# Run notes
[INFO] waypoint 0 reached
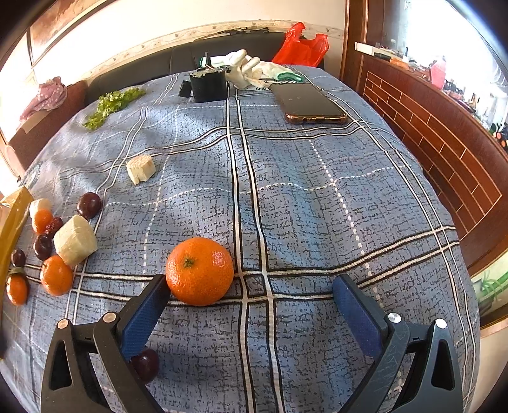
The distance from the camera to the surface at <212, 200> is 0.14 m.
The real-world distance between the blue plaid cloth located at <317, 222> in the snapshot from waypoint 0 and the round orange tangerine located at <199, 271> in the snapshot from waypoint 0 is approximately 0.08 m.
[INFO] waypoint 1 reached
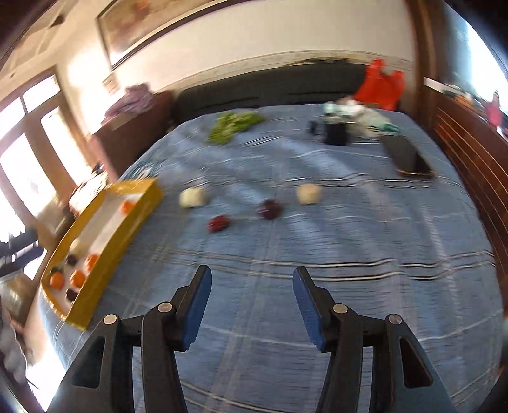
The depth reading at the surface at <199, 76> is 1.40 m.
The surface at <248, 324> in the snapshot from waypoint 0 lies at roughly 0.09 m from the camera.
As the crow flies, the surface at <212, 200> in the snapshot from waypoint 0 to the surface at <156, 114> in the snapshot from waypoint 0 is 0.21 m.
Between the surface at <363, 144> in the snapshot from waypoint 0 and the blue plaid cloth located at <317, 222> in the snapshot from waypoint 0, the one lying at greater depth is the surface at <363, 144> in the snapshot from waypoint 0.
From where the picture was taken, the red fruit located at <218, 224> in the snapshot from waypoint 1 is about 0.26 m away.
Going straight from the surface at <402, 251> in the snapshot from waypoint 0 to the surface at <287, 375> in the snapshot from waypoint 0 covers 0.10 m.
